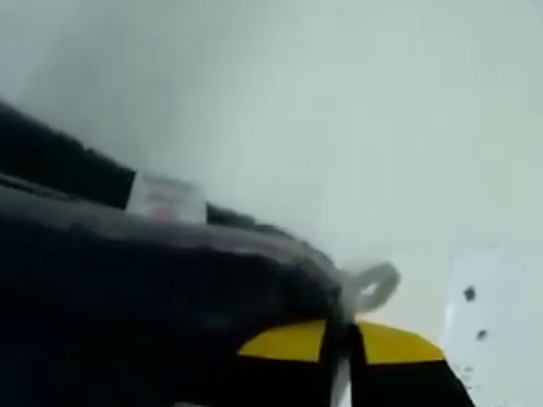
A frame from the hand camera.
Can you measure the spot at (291, 219) to the spot at (291, 313)?
1) 0.11 m
2) 0.06 m
Answer:
2
Can you measure the spot at (254, 96) to the spot at (168, 12)?
1) 0.01 m
2) 0.04 m
3) 0.07 m
4) 0.02 m
Answer:
3
Can you measure the spot at (335, 192) to the spot at (348, 121)?
1) 0.04 m
2) 0.12 m
3) 0.07 m
Answer:
1
From where this photo was taken, how far away is the spot at (254, 96)?
1) 0.10 m
2) 0.18 m
Answer:
2
What is the depth value of the spot at (291, 219)?
1) 0.09 m
2) 0.34 m
3) 0.66 m
4) 0.18 m
Answer:
4
How far from the camera would you say the spot at (291, 313) is?
1) 0.27 m
2) 0.13 m
3) 0.40 m
4) 0.19 m
Answer:
2
What's the distance from my viewpoint to the spot at (221, 189)?
1) 0.17 m
2) 0.35 m
Answer:
1
the camera and the spot at (168, 12) less than 0.3 m apart?
1) Yes
2) No
Answer:
1
